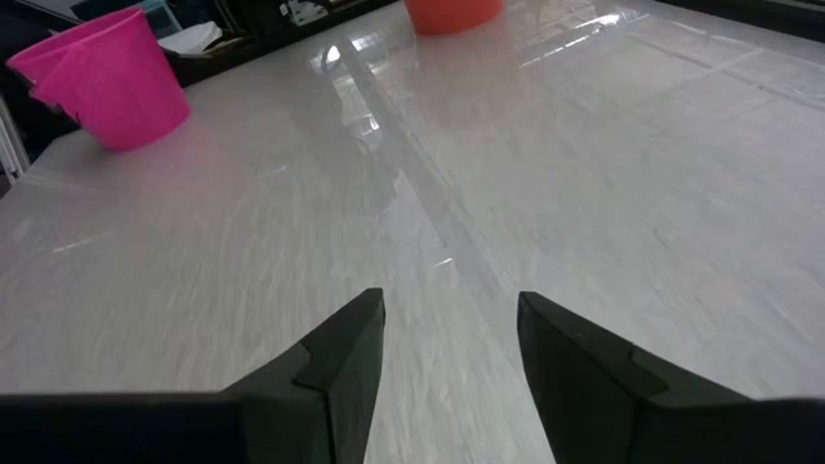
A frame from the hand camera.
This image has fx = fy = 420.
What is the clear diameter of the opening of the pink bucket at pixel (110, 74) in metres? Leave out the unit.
0.14
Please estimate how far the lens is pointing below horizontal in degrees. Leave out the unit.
42
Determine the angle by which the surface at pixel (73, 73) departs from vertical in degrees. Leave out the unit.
15
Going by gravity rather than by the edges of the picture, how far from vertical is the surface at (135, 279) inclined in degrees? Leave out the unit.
90
